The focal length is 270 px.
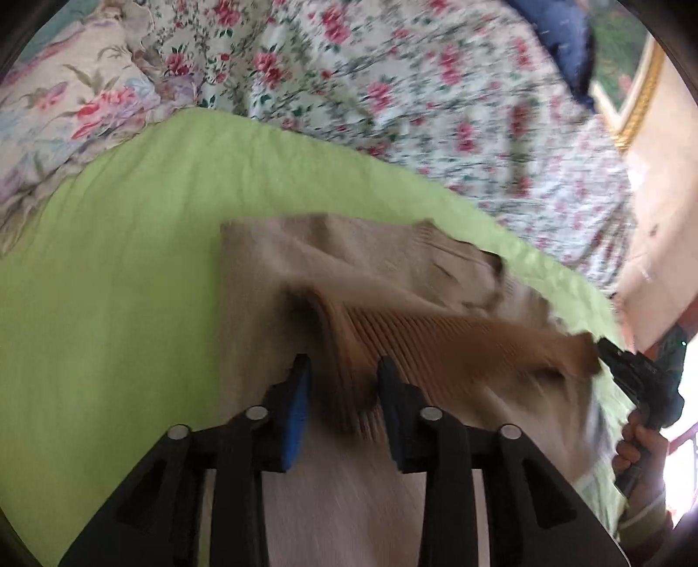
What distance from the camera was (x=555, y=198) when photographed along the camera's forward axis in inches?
15.67

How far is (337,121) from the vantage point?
31.2cm

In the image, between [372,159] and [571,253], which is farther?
[571,253]

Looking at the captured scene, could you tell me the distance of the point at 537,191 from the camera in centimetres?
37.7

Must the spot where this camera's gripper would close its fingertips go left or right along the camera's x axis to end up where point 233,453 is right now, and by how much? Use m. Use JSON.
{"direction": "left", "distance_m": 0.029}

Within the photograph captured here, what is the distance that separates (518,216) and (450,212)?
0.696ft

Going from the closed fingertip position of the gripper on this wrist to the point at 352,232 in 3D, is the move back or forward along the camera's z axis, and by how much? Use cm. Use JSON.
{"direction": "forward", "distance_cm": 7.7}

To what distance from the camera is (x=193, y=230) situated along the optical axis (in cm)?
18.0

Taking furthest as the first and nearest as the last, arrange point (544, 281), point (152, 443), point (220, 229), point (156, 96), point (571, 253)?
1. point (571, 253)
2. point (544, 281)
3. point (156, 96)
4. point (220, 229)
5. point (152, 443)

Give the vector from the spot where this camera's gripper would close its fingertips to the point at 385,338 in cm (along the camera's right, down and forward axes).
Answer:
(2.2, -1.1, 0.7)

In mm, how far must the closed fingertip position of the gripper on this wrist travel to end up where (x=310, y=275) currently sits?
56

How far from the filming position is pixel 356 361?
120 millimetres

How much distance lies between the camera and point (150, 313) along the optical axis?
137mm

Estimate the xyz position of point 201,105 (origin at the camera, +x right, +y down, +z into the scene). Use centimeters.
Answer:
(-19.2, -25.5, 26.3)

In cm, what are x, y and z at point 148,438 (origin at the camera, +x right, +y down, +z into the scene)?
(-10.4, 7.8, 10.0)

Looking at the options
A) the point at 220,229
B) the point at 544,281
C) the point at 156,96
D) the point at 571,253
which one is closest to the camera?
the point at 220,229

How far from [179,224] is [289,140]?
182 mm

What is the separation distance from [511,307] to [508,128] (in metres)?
0.275

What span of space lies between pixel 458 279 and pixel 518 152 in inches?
10.72

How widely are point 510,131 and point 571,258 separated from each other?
44.7 cm

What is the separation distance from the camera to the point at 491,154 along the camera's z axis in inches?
13.40

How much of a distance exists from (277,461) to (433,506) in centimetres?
4.3

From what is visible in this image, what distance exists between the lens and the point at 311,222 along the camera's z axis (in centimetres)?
19.8

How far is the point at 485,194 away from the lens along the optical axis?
0.402 m

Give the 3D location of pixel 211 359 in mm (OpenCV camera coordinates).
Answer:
(-76, 39, 141)

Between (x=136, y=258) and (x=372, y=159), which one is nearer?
(x=136, y=258)

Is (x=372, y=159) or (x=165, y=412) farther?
(x=372, y=159)
